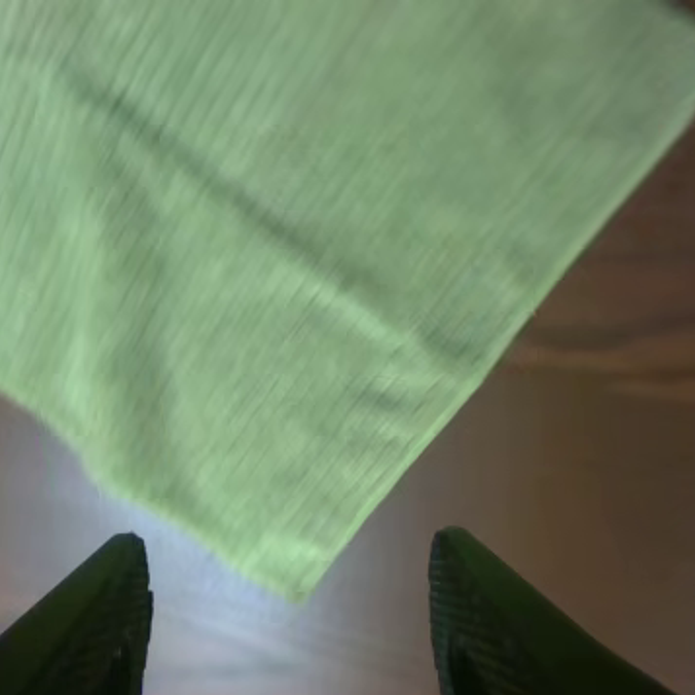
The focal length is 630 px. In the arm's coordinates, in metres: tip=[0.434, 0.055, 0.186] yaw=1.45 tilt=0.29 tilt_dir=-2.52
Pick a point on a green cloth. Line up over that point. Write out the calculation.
Green cloth: pixel (230, 213)
Where the gripper would land: (366, 333)
Gap right in the picture ≈ -0.063 m
Gap up in the picture ≈ 0.053 m
Picture right, in the arm's axes = (cos(yaw), sin(yaw)) = (cos(1.45), sin(1.45)) = (0.121, 0.993)
Picture up, in the arm's axes = (-sin(yaw), cos(yaw)) = (-0.993, 0.121)
Move = gap right × picture right + gap up × picture up = -0.063 × (0.121, 0.993) + 0.053 × (-0.993, 0.121) = (-0.060, -0.056) m
Target = tip + move = (0.434, 0.055) + (-0.060, -0.056) = (0.374, -0.001) m
Distance to move = √((-0.060)² + (-0.056)²) = 0.082 m
Already lined up (within 0.02 m)? 0.082 ≥ 0.02, so no
